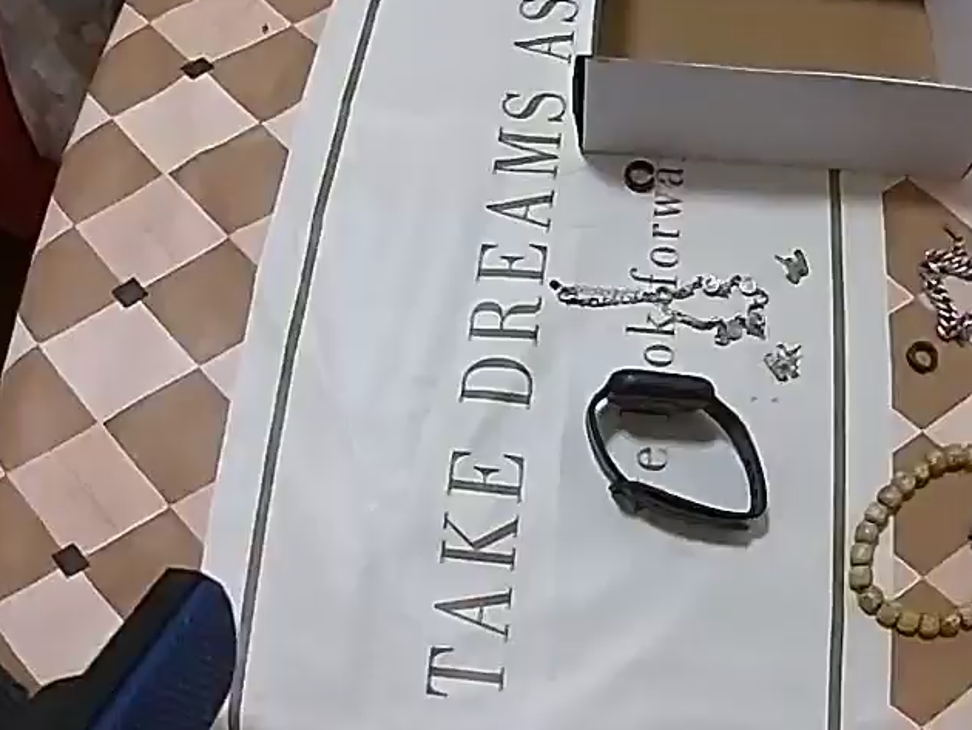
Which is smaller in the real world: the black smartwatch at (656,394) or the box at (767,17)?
black smartwatch

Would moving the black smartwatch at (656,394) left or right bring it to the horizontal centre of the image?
left

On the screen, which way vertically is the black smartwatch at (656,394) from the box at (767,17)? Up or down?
down

